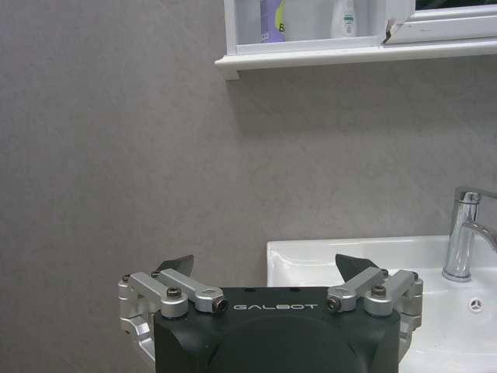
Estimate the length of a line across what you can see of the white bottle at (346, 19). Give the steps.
Actual span: about 4.0 cm
Edge pixels: (332, 19), (355, 19)
Span in pixels = 355 - 332 = 23 px
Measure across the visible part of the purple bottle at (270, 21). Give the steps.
Actual span: about 4.1 cm
Edge pixels: (261, 21), (284, 21)
Span in pixels = 284 - 261 = 23 px
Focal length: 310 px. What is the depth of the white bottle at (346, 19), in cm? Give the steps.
Distance = focal length * actual span / span in pixels = 310 * 4.0 / 23 = 53.9 cm
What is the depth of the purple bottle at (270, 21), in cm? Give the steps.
Distance = focal length * actual span / span in pixels = 310 * 4.1 / 23 = 55.3 cm
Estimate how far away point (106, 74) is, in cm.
67.3
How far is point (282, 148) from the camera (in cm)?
67.6
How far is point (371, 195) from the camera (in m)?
0.683
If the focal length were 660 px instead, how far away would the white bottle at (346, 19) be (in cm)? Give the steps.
Distance = focal length * actual span / span in pixels = 660 * 4.0 / 23 = 114.8 cm
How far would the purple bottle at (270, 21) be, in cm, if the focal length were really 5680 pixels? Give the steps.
Distance = focal length * actual span / span in pixels = 5680 * 4.1 / 23 = 1012.5 cm
